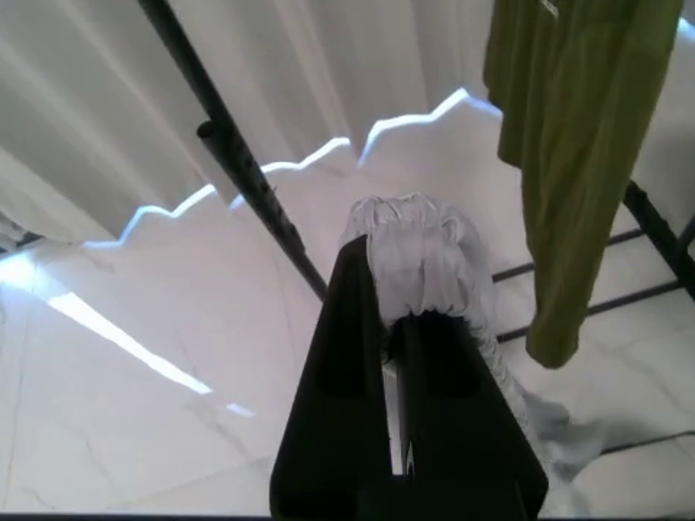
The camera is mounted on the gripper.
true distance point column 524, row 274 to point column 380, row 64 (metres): 0.7
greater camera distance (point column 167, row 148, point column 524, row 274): point column 167, row 148
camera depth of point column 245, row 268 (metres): 1.3
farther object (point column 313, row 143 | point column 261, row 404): point column 313, row 143
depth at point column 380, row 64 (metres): 1.2
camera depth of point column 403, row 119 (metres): 1.4
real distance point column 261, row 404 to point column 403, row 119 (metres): 0.9
